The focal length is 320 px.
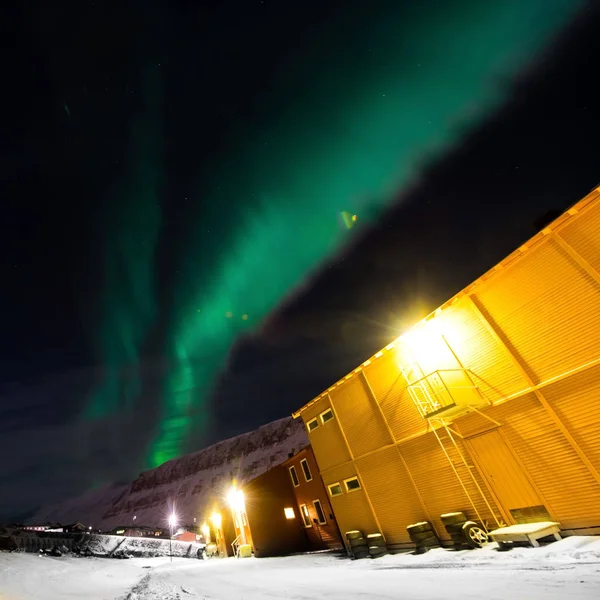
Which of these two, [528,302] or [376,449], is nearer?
[528,302]

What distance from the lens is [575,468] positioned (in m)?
10.3

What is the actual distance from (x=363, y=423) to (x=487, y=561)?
8724mm

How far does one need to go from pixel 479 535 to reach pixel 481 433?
367 cm

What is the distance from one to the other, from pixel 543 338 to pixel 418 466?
26.9ft

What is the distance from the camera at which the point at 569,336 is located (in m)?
10.6

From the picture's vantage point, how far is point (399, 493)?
15.8 metres

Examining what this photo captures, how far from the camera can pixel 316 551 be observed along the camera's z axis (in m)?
24.4

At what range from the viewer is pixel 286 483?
28.6 m

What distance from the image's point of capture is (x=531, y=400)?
37.3ft

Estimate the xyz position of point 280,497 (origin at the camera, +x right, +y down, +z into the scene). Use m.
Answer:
(-1.75, 17.68, 28.39)

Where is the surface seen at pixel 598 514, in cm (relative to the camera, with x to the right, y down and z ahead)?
(916, 658, 973)

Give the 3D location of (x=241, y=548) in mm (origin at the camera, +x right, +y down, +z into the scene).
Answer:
(-5534, 23508, 30000)

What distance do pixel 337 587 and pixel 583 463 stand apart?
8.56m

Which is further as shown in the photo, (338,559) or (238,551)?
(238,551)

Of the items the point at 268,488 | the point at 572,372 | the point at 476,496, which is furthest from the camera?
the point at 268,488

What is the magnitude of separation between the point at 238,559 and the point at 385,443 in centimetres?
2204

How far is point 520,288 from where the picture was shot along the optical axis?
38.8 ft

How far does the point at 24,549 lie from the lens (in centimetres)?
3575

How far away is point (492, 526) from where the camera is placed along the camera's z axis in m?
12.3

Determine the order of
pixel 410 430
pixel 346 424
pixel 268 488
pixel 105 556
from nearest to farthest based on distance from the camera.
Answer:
1. pixel 410 430
2. pixel 346 424
3. pixel 268 488
4. pixel 105 556

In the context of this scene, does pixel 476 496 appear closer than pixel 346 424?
Yes

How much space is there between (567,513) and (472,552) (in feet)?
11.2
